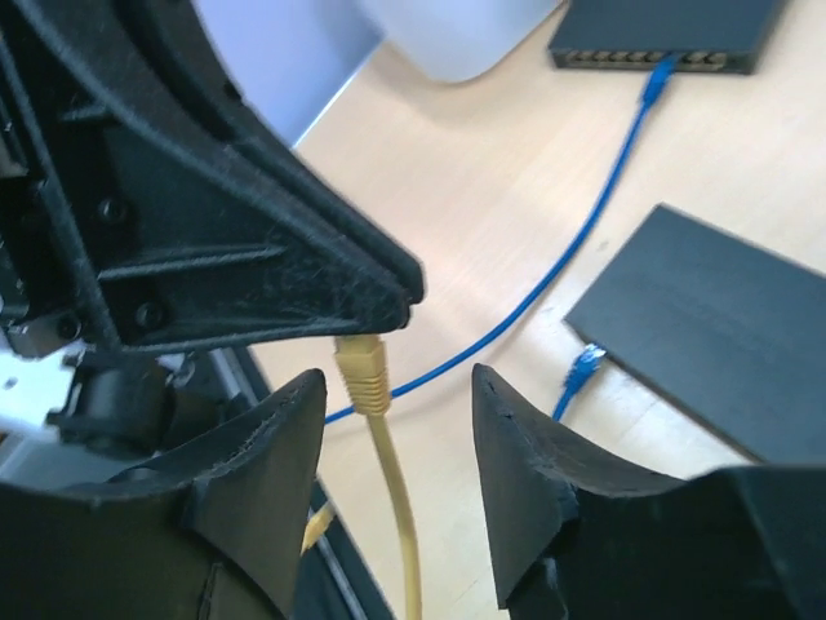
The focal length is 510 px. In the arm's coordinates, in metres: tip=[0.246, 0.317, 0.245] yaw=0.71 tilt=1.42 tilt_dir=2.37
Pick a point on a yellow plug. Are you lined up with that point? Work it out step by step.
Yellow plug: at (363, 375)
Going straight down, the gripper lands at: (587, 494)
Error right in the picture ≈ -0.009 m
Error up in the picture ≈ 0.002 m
Picture right, in the arm's axes = (cos(yaw), sin(yaw)) = (cos(0.71), sin(0.71)) = (0.758, 0.652)
Picture up, in the arm's axes = (-sin(yaw), cos(yaw)) = (-0.652, 0.758)
Move = error right × picture right + error up × picture up = -0.009 × (0.758, 0.652) + 0.002 × (-0.652, 0.758) = (-0.008, -0.004) m
New position = tip + move = (0.246, 0.317) + (-0.008, -0.004) = (0.238, 0.313) m
Length of the move = √((-0.008)² + (-0.004)²) = 0.009 m
Lined up (within 0.02 m)? 0.009 < 0.02, so yes
